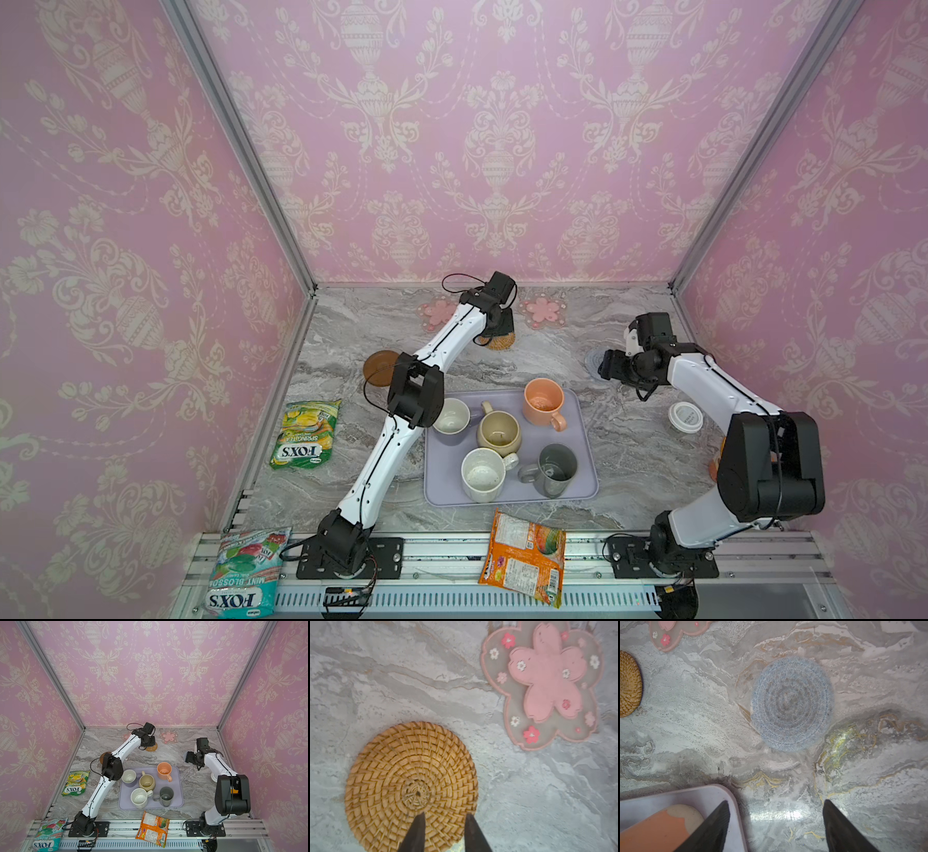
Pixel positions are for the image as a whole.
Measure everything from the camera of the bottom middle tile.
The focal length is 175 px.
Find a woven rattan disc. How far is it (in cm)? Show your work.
Position in the image: (411, 789)
Endpoints: (345, 795), (477, 788)
Span in pixels = sqrt((477 - 345)^2 + (795 - 788)^2) = 132 px
Physical span ≈ 10.6 cm
Depth = focal length * physical span / span in pixels = 175 * 10.6 / 132 = 14.1 cm
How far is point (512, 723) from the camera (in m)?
0.171
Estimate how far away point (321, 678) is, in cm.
13.4
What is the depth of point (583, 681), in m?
0.200
